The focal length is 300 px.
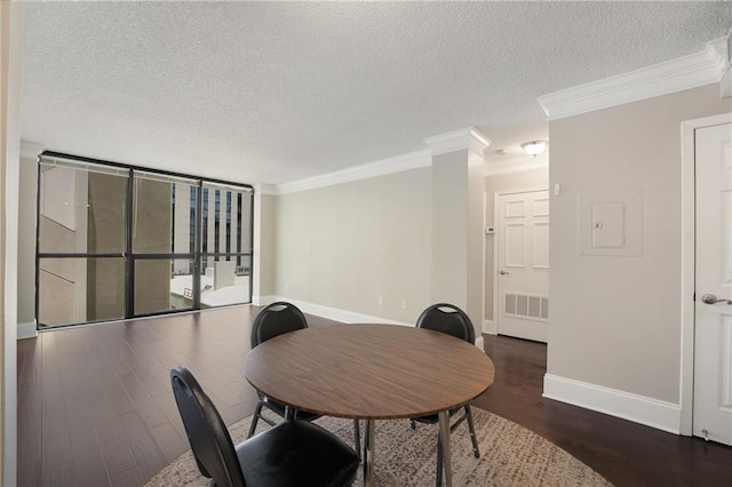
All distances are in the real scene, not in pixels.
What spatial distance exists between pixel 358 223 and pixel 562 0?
3.71 m

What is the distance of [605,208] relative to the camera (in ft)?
7.94

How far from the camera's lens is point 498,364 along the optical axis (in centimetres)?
341

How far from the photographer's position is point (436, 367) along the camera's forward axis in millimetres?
1390

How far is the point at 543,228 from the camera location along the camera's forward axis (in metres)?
4.15

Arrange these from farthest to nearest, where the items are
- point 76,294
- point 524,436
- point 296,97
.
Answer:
1. point 76,294
2. point 296,97
3. point 524,436

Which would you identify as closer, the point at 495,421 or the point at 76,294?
the point at 495,421

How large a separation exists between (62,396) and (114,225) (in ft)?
10.7

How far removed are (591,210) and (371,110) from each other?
2.10m

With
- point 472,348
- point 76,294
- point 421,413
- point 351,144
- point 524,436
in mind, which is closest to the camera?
point 421,413

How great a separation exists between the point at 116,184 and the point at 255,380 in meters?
5.38

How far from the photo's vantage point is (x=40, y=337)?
13.1ft

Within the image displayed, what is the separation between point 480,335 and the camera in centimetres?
385

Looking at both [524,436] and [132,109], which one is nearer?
[524,436]

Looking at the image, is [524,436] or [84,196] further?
[84,196]

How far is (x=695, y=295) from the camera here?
2088 mm

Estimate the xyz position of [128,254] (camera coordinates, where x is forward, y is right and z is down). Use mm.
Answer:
(4980, -3911, 179)

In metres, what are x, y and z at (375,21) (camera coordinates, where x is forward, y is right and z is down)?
(1.74, 0.06, -1.28)

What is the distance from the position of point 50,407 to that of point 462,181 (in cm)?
423

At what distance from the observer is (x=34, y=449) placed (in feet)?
6.16

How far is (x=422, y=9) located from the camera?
5.45 feet

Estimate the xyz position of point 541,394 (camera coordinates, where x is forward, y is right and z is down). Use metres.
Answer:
(2.66, 1.55, 1.33)

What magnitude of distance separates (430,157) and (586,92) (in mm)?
1897
